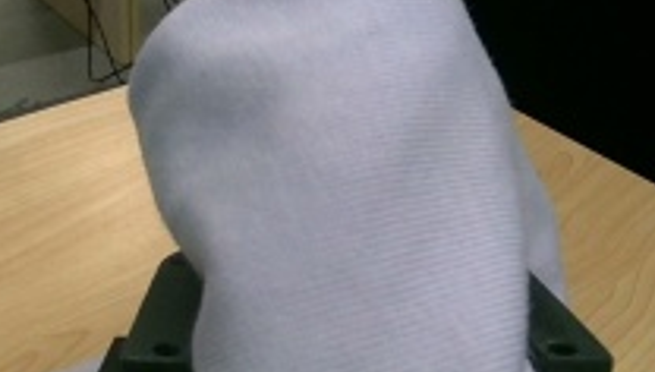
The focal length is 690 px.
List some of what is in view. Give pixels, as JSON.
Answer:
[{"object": "cloth", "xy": [354, 272]}]

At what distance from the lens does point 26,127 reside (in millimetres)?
432

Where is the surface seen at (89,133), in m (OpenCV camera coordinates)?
(-0.155, -0.034, 0.439)

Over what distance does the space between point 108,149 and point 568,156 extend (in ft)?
1.061

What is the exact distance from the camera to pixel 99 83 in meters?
1.617

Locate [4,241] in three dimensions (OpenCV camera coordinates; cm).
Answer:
(-17.1, 2.9, 34.8)

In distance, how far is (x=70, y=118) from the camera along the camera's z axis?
1.472 ft

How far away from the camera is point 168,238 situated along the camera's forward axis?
0.370m

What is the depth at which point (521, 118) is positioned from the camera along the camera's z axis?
1.801 ft

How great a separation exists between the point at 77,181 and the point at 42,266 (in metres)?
0.075

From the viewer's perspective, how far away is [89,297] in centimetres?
32.6

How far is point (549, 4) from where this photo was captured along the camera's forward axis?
3.029 feet

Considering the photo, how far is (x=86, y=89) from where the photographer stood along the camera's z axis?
158.7 cm
